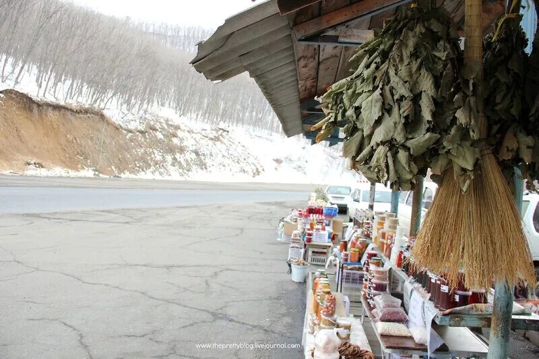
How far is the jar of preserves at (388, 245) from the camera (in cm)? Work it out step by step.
Opposite edges: (391, 233), (386, 257)
Physical size ≈ 25.1 cm
Size in the image = sqrt((391 - 386)^2 + (257 - 233)^2) = 25 px
Focal length ≈ 440 px
Distance = focal length * physical size / size in the image = 440 * 25.1 / 25 = 441.8 cm
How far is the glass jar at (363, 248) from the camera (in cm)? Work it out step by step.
Opposite edges: (367, 242), (358, 260)
Physical size ≈ 27.3 cm
Size in the image = sqrt((367 - 358)^2 + (260 - 242)^2) = 20 px
Distance = focal length * physical size / size in the image = 440 * 27.3 / 20 = 600.6 cm
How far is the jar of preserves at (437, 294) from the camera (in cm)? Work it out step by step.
Opposite edges: (438, 277), (436, 307)
Physical size ≈ 21.4 cm
Size in the image = sqrt((438 - 436)^2 + (307 - 277)^2) = 30 px
Distance = focal length * physical size / size in the image = 440 * 21.4 / 30 = 313.9 cm
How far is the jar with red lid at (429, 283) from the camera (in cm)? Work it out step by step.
Opposite edges: (429, 272), (428, 293)
Physical size ≈ 15.7 cm
Size in the image = sqrt((429 - 428)^2 + (293 - 272)^2) = 21 px
Distance = focal length * physical size / size in the image = 440 * 15.7 / 21 = 329.0 cm
